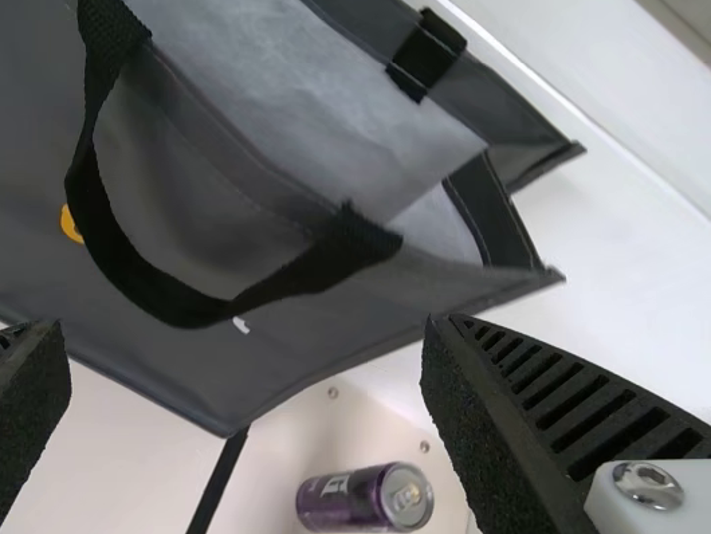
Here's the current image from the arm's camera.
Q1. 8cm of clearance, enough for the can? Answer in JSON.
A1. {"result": true}

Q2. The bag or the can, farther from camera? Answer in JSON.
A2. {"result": "can"}

